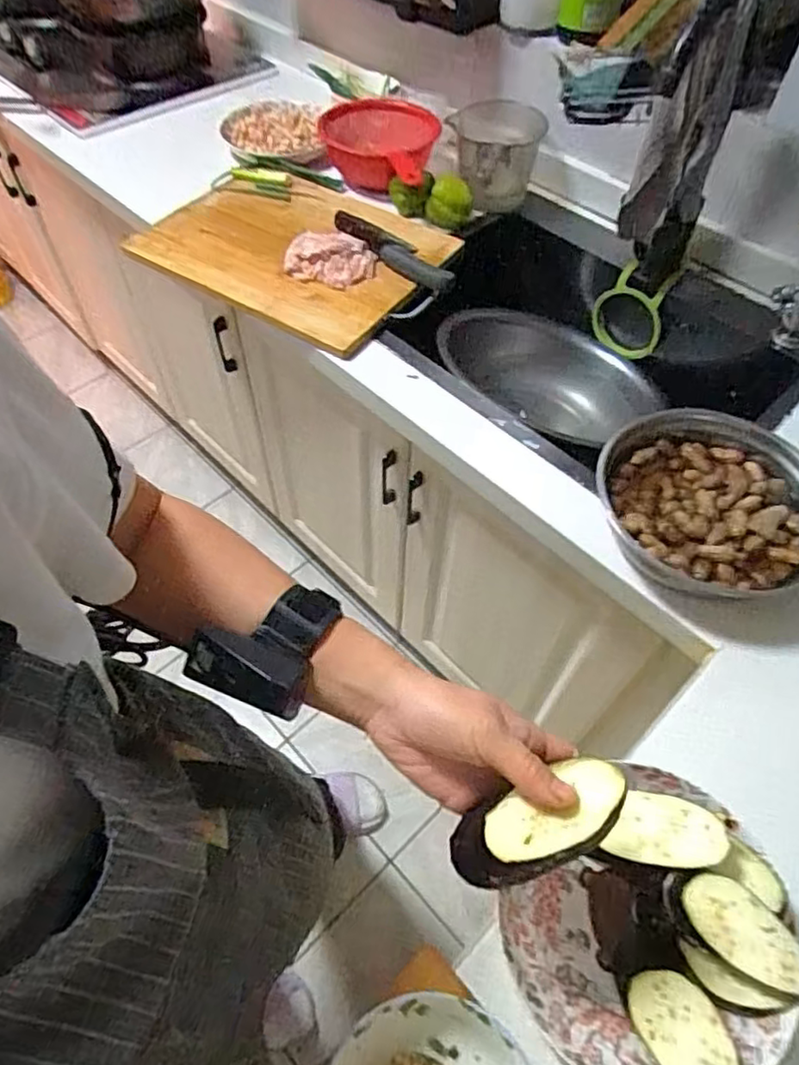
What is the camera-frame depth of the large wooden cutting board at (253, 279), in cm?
92.0
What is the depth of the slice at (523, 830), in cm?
35.1
